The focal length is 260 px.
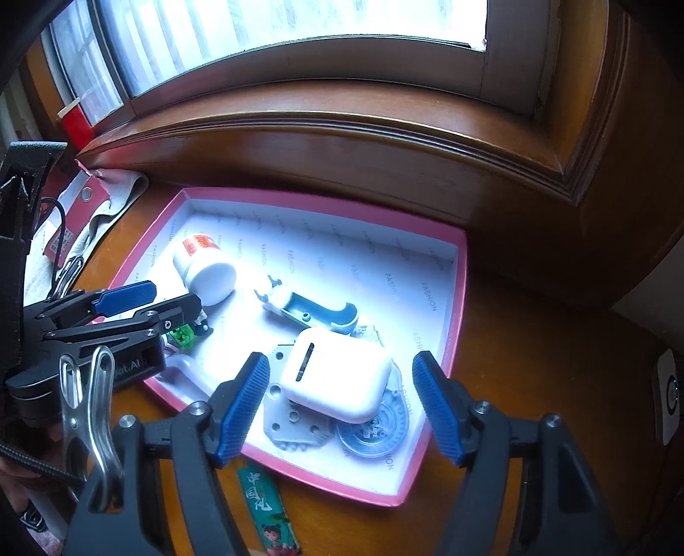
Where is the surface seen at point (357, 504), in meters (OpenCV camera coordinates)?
(0.008, 0.125, 0.114)

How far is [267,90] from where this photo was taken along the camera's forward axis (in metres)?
0.202

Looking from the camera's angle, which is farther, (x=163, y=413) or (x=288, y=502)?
(x=163, y=413)

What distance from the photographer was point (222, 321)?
180mm

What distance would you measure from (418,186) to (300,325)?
11.9 cm

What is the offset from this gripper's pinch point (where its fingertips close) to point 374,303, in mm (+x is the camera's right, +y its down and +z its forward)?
(20, -26, 47)

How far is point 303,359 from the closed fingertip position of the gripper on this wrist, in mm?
21

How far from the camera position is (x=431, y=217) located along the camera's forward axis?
170mm

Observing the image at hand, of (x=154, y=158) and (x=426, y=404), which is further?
(x=154, y=158)

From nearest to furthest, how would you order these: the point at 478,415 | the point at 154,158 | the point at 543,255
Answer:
the point at 478,415, the point at 543,255, the point at 154,158

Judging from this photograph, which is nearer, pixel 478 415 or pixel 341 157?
pixel 478 415

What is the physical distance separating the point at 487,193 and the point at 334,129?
0.102 metres

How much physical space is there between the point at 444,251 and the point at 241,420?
168 mm

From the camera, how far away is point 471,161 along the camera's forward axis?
12.1 centimetres

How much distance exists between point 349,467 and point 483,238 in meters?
0.168

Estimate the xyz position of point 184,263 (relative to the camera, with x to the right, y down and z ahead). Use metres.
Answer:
(-0.113, -0.017, 0.163)

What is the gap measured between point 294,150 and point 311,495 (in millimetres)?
231

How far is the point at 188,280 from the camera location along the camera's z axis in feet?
0.515

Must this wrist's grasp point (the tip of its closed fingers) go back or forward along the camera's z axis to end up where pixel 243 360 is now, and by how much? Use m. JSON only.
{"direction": "forward", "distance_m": 0.035}

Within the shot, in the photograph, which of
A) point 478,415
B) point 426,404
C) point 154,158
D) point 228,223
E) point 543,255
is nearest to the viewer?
point 478,415

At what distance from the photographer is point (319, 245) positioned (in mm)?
207

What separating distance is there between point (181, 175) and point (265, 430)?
31.6cm

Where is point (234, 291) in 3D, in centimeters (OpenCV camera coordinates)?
(-8.4, 0.3, 19.3)

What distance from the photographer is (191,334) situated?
0.161 metres

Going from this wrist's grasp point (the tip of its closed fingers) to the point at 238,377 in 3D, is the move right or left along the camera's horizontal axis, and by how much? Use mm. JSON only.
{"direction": "left", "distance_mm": 41}

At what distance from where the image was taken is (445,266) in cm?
18.5

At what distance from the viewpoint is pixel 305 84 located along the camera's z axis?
19.5 cm
